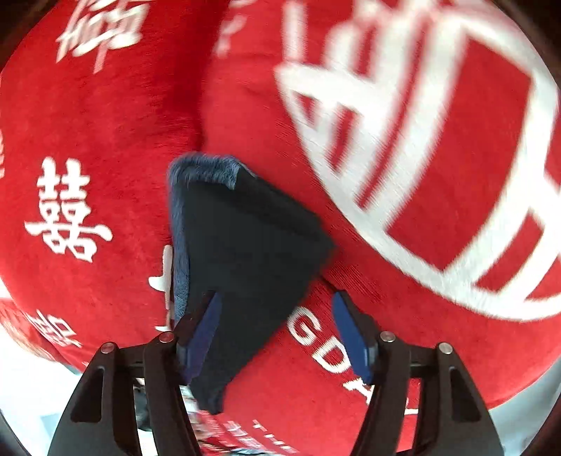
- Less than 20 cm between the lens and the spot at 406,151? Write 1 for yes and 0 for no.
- 1
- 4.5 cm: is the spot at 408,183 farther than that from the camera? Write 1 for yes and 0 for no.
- 1
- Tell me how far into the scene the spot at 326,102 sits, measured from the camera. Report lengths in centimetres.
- It's 11.4 cm away.
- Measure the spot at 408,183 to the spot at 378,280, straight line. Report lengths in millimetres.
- Roughly 62 mm in a straight line.
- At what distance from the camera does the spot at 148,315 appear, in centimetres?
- I'd say 42.5 cm.
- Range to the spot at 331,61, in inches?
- It's 3.9 in away.
